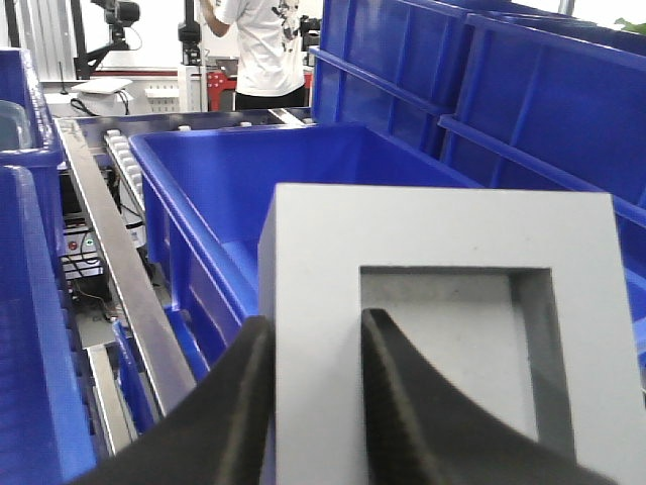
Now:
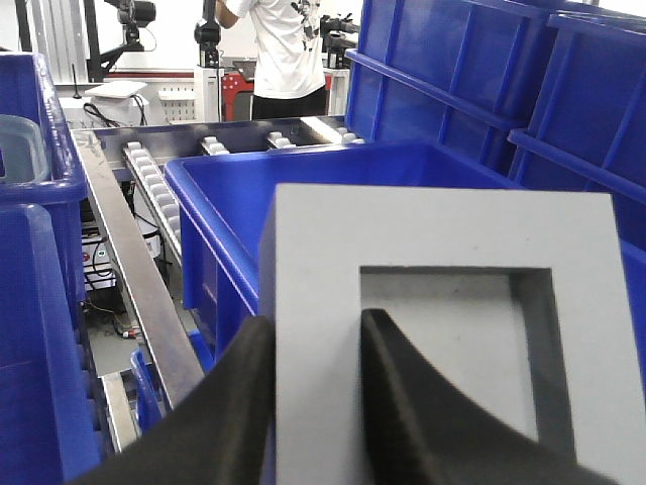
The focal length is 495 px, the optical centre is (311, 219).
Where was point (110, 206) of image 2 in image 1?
[89, 183]
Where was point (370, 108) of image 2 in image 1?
[332, 100]
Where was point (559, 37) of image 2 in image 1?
[475, 34]
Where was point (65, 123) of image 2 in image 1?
[46, 106]
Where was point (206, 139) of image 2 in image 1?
[180, 128]
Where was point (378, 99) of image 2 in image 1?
[337, 91]
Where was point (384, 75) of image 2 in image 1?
[341, 69]
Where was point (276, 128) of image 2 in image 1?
[246, 119]
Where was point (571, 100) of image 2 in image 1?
[486, 88]
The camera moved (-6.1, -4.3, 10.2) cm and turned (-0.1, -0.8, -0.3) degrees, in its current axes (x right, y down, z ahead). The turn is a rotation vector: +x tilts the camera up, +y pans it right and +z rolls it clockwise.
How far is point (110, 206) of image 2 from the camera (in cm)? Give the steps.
Match in image 1: (89, 183)
Lens distortion: small
With the camera's turn undone = (89, 183) rotated by (0.1, 0.8, 0.3) degrees = (97, 181)
Shift in y = 181 - 206 = -25 px
Pixels from centre = 181 - 219 = -38 px
Depth = (focal length * move down - pixels from centre * move ahead) / shift = (495 * (-4.3) - (-38) * 10.2) / (-25) = (-2128.5 - (-387.6)) / (-25) = -1740.9 / (-25) = 69.6 cm
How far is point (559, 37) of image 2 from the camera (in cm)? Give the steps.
Match in image 1: (475, 34)
Lens distortion: small
With the camera's turn undone = (475, 34) rotated by (0.1, 0.8, 0.3) degrees = (484, 33)
Shift in x = 484 - 559 = -75 px
Pixels from centre = 484 - 311 = 173 px
Depth = (focal length * move right - pixels from centre * move ahead) / shift = (495 * (-6.1) - 173 * 10.2) / (-75) = (-3019.5 - 1764.6) / (-75) = -4784.1 / (-75) = 63.8 cm
